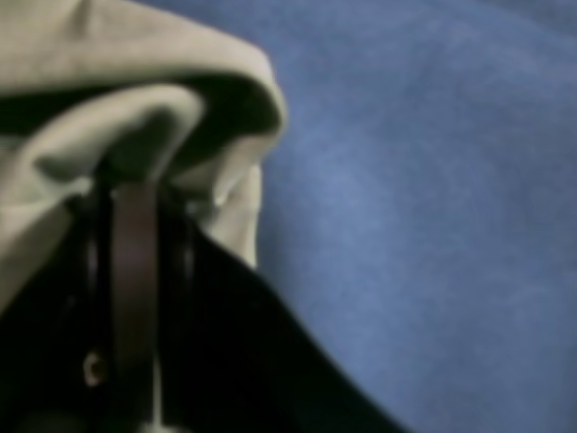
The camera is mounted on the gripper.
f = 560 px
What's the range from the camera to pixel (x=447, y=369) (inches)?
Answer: 5.5 inches
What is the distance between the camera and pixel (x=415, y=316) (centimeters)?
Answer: 13.8 centimeters
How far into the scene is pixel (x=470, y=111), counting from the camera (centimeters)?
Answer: 15.1 centimeters
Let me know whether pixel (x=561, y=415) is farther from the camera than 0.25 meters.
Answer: No
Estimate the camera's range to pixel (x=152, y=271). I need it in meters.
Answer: 0.090 meters
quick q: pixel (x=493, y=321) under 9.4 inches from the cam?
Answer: Yes
